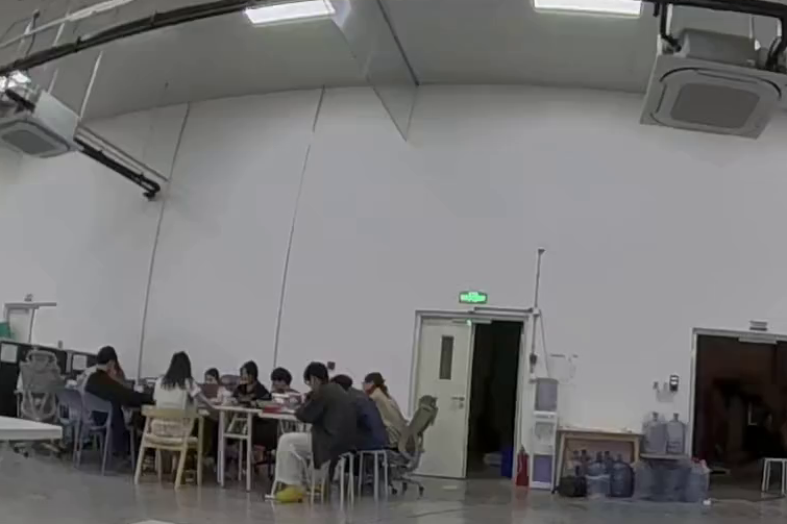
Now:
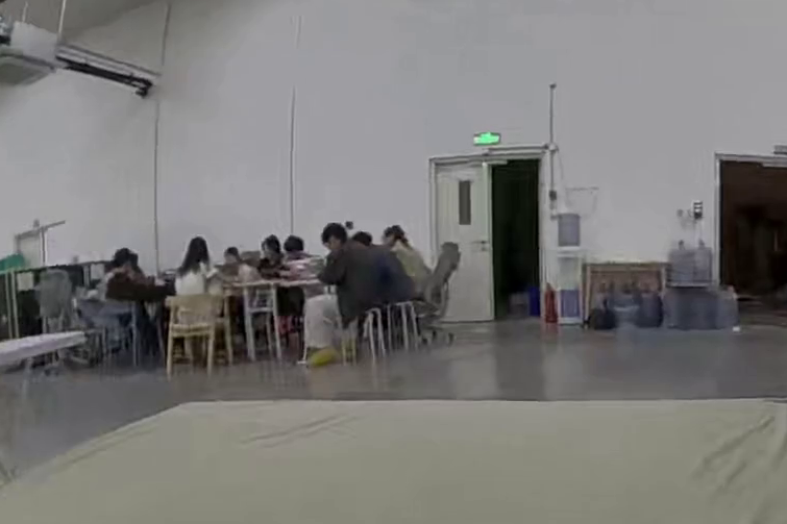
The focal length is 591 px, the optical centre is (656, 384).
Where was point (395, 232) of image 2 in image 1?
[375, 379]
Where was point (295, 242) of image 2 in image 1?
[282, 374]
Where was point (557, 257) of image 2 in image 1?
[532, 421]
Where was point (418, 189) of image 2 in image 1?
[402, 339]
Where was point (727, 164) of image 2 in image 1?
[704, 338]
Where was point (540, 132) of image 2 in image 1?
[525, 296]
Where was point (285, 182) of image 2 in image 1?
[274, 312]
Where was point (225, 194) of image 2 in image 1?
[214, 314]
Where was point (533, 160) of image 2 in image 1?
[516, 323]
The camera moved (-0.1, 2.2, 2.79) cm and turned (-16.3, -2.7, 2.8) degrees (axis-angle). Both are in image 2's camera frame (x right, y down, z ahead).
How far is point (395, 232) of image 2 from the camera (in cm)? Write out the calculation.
Same point in image 1: (375, 379)
Lens distortion: too large to triangulate
Depth ≈ 550.2 cm
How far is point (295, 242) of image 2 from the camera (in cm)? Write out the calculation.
Same point in image 1: (282, 374)
Lens distortion: too large to triangulate
Depth ≈ 555.5 cm
